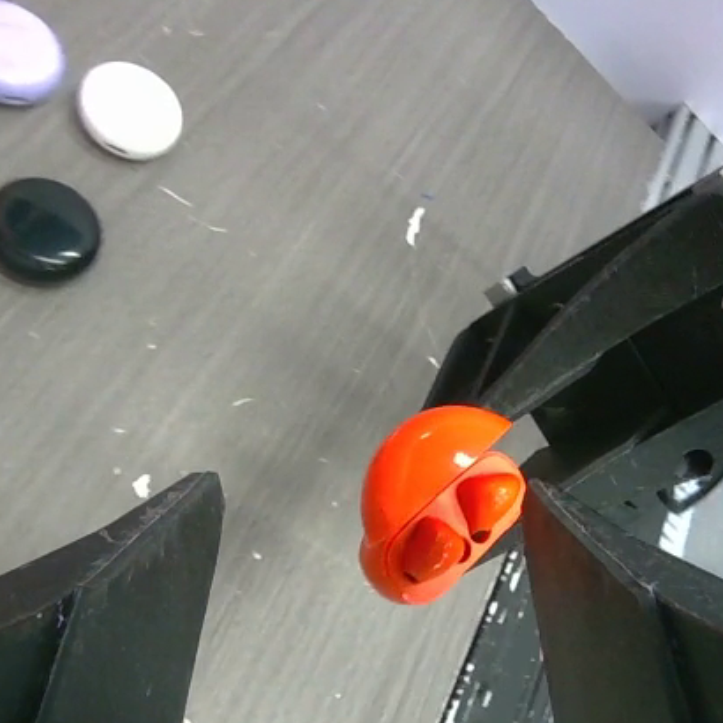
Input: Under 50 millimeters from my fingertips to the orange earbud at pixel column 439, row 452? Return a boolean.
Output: True
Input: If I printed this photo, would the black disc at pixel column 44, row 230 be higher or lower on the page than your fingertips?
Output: Higher
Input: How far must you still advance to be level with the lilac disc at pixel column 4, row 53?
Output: 242 millimeters
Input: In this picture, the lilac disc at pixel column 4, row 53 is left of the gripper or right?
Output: Left
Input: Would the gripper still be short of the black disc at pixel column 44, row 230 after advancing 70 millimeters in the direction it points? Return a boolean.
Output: True
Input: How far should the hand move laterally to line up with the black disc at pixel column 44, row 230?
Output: 145 millimeters left
